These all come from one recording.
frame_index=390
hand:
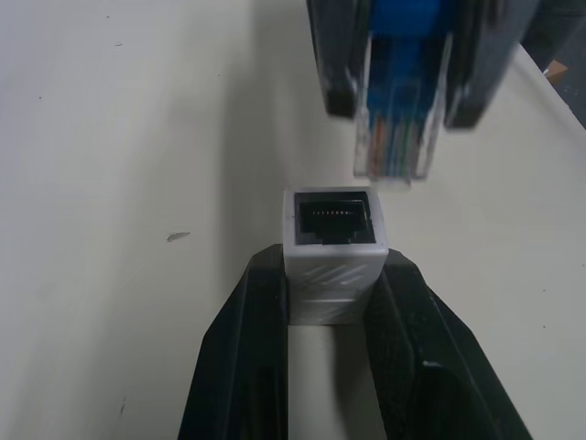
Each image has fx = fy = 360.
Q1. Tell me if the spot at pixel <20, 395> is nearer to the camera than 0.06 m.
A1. No

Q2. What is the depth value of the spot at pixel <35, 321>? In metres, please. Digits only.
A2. 0.093

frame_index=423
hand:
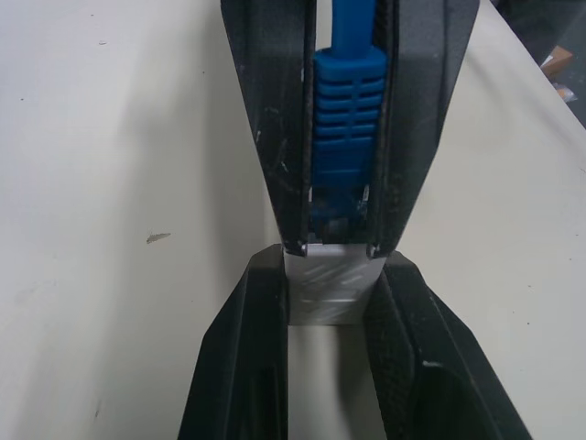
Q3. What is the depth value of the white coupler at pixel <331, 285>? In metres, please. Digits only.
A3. 0.076

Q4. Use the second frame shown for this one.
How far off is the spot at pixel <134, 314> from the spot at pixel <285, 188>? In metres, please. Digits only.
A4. 0.061

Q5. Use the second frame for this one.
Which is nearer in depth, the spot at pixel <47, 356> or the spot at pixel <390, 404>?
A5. spot at pixel <390, 404>

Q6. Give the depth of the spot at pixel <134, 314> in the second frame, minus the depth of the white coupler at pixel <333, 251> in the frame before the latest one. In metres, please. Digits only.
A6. 0.024

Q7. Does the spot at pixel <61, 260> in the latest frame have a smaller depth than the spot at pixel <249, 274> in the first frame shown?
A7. No

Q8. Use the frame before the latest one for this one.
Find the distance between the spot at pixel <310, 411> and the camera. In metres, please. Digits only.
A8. 0.081

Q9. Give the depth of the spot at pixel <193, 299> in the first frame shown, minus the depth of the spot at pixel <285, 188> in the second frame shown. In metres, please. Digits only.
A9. 0.037

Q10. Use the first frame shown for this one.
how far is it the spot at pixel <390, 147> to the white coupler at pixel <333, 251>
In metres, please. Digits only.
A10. 0.022

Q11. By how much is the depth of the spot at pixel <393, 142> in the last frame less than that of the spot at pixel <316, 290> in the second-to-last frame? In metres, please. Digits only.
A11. 0.023

